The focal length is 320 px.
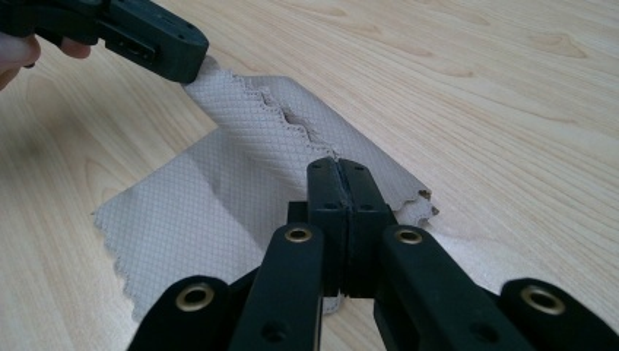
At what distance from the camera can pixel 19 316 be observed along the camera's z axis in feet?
0.512

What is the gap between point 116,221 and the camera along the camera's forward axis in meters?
0.177

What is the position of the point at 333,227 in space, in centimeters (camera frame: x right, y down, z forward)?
(0.6, 1.2, 7.5)

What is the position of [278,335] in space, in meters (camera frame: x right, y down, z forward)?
(-0.005, 0.025, 0.049)

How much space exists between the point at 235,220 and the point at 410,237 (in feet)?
0.389

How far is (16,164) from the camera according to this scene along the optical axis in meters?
0.211

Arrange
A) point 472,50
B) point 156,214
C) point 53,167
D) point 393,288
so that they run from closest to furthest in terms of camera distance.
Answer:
point 393,288 < point 156,214 < point 53,167 < point 472,50

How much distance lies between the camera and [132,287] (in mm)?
158

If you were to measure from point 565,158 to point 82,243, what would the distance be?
0.887 feet

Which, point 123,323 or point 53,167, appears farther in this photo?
point 53,167

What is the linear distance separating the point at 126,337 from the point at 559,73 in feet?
0.961

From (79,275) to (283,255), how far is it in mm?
157

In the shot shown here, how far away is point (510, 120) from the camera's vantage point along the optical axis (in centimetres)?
19.0

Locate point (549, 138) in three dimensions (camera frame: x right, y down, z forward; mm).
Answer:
(138, -21, 181)

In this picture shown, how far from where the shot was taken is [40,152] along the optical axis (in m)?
0.215

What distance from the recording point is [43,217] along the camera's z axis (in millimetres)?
186

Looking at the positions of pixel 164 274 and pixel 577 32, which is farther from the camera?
pixel 577 32

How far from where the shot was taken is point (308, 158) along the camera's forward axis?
107mm

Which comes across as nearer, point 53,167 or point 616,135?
point 616,135

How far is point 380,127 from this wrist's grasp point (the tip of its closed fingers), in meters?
0.098

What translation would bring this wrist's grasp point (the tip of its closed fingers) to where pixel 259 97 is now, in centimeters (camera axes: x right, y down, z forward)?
(-3.0, -4.0, 2.3)

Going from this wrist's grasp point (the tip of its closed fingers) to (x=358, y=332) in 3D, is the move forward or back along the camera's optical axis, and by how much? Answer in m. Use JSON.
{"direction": "forward", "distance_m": 0.024}

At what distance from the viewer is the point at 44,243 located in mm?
177

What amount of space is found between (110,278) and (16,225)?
3.03 inches

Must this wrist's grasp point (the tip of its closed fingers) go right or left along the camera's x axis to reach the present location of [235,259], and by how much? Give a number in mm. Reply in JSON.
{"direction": "left", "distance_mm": 45}

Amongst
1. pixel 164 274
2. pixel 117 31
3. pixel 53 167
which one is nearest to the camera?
pixel 117 31

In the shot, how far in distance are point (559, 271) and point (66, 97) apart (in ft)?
1.100
